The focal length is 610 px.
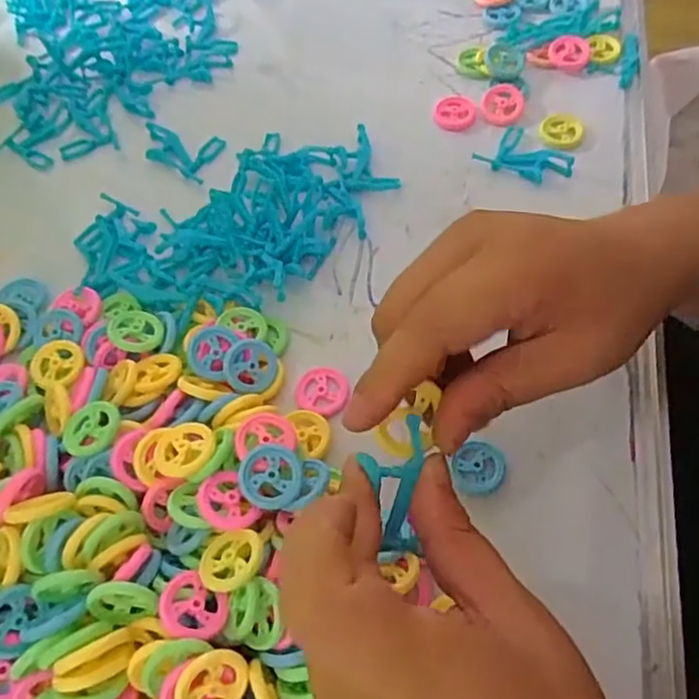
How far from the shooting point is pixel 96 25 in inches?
20.23

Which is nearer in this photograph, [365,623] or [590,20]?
[365,623]

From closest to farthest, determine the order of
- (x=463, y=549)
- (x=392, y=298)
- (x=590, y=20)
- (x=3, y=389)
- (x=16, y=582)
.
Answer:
(x=463, y=549) → (x=392, y=298) → (x=16, y=582) → (x=3, y=389) → (x=590, y=20)

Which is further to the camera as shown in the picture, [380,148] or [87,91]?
[87,91]

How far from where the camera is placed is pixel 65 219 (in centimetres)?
58.7

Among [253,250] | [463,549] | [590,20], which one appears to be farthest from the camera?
[590,20]

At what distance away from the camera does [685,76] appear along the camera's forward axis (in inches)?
25.45

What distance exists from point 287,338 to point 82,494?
0.455 ft

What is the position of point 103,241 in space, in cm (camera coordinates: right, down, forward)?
(-16.0, -7.0, 40.3)

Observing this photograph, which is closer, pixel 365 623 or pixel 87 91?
pixel 365 623

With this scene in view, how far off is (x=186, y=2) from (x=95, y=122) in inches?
5.64

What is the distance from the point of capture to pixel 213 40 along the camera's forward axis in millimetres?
495

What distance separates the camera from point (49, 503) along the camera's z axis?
0.951 feet

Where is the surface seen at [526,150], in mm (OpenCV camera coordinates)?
(120, -135, 414)

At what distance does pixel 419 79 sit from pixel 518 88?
0.248 ft

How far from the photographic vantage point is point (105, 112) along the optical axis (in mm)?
458

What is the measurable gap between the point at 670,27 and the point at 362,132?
3.916 feet

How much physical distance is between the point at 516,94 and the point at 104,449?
0.36m

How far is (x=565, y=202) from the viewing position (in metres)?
0.40

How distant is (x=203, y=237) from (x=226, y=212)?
0.109ft

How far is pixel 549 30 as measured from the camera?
18.28 inches

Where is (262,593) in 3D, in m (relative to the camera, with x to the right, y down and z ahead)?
(-0.038, 0.107, 0.267)

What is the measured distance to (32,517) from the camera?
27.7 cm
